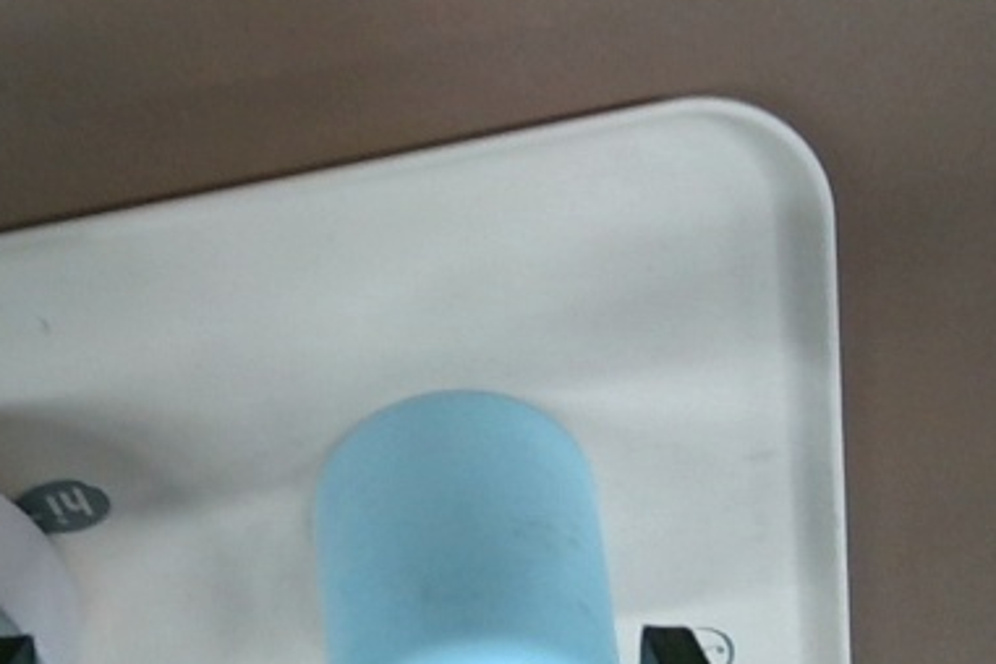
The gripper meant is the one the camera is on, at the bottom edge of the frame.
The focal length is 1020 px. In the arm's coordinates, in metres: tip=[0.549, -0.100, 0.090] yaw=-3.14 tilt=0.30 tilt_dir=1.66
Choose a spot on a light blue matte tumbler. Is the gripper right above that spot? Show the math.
Light blue matte tumbler: at (464, 620)
Spot straight below the gripper: (354, 369)
Gap right in the picture: about 0.021 m
Gap up in the picture: about -0.019 m
Picture right, in the arm's axes = (cos(yaw), sin(yaw)) = (cos(-3.14), sin(-3.14)) = (-1.000, -0.002)
Picture up, in the arm's axes = (-sin(yaw), cos(yaw)) = (0.002, -1.000)
Move = gap right * picture right + gap up * picture up = 0.021 * (-1.000, -0.002) + (-0.019) * (0.002, -1.000) = (-0.021, 0.019) m
Target = tip + move = (0.549, -0.100) + (-0.021, 0.019) = (0.528, -0.081) m
Length of the move = sqrt((-0.021)^2 + 0.019^2) = 0.028 m
Lined up (within 0.02 m)? 0.028 >= 0.02, so no
